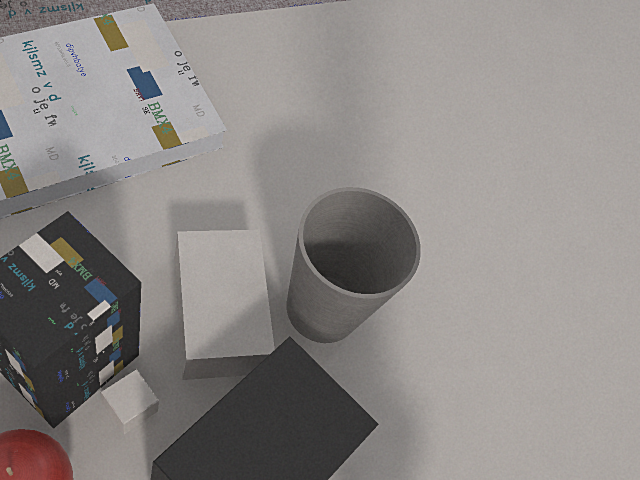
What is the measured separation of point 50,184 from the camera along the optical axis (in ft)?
1.869

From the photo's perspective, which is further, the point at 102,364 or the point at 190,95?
the point at 190,95

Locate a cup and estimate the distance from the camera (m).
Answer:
[350, 258], 0.583 m

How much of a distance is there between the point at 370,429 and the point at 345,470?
0.297 feet

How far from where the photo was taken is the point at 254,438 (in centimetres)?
44.7

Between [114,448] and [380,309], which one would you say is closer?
[114,448]

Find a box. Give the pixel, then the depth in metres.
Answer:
(65, 317), 0.419 metres

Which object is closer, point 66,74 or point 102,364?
point 102,364

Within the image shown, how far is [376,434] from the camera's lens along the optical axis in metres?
0.558

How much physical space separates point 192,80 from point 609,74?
0.456m

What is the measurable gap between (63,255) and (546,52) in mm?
579

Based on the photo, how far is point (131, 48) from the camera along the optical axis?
0.650 metres

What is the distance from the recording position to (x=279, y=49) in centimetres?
72.2

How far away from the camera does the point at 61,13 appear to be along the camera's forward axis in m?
1.668

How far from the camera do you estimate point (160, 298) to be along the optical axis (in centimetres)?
57.2

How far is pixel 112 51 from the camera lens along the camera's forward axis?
0.644m

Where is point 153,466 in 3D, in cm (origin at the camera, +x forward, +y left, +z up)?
(43.6, 9.7, -13.2)

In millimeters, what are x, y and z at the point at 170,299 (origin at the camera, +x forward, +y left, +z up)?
(574, 115, -46)

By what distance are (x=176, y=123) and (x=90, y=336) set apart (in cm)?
24.1
